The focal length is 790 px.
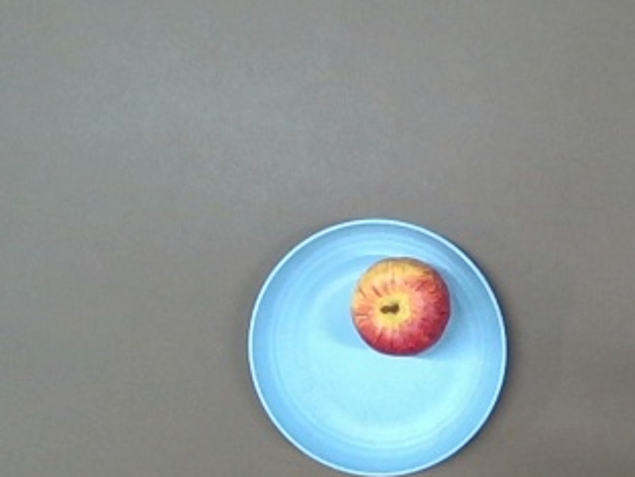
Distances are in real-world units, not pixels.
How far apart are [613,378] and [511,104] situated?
0.226 m

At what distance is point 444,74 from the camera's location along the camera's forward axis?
613 mm

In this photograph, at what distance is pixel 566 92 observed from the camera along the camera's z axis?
59.2 centimetres

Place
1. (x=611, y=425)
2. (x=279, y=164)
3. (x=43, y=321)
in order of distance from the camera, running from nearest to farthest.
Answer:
(x=611, y=425) → (x=279, y=164) → (x=43, y=321)

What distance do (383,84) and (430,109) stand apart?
0.133 ft

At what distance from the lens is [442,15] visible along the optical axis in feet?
2.013

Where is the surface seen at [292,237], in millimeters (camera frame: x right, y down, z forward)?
(-18, 0, 640)

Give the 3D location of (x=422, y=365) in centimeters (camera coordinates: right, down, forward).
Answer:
(8.2, 10.0, 61.1)

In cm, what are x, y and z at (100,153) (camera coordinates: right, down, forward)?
(-16.8, -6.5, 67.4)

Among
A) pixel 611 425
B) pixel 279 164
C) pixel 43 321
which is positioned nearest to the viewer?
pixel 611 425

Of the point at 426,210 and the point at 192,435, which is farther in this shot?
the point at 192,435

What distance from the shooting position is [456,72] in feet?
2.005

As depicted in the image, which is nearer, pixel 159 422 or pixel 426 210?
pixel 426 210

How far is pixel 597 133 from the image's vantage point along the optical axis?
587 millimetres

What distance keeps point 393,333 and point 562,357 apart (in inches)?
5.61

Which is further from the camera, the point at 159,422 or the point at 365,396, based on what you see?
the point at 159,422

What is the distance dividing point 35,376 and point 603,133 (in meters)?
0.498

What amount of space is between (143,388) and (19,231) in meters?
0.161

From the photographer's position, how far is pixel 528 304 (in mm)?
598

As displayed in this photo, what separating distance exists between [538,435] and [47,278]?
1.366 ft

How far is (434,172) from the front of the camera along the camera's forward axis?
2.017ft

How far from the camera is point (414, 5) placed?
618 millimetres

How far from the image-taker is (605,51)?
58.6cm
